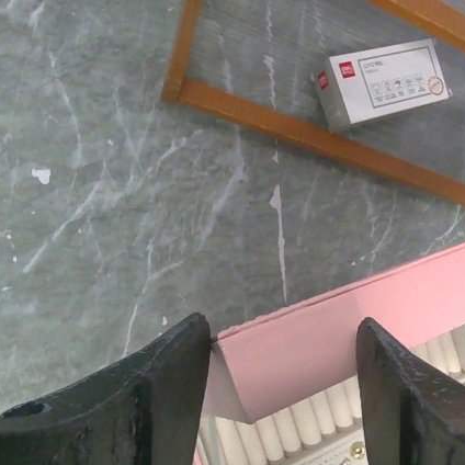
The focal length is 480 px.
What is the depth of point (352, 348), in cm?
15.0
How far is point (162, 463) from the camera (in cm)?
9.7
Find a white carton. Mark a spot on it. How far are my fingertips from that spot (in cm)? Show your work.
Where the fingertips would meet: at (283, 322), depth ≈ 14.9 cm
White carton: at (381, 80), depth ≈ 39.4 cm
Forward = object depth − fingertip depth = 39.4 − 14.9 = 24.5 cm
Right of the fingertips ≈ 7.1 cm
Down from the fingertips ≈ -17.2 cm
Distance = √(forward² + right² + down²) = √(24.5² + 7.1² + (-17.2)²) = 30.8 cm
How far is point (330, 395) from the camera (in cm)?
34.0
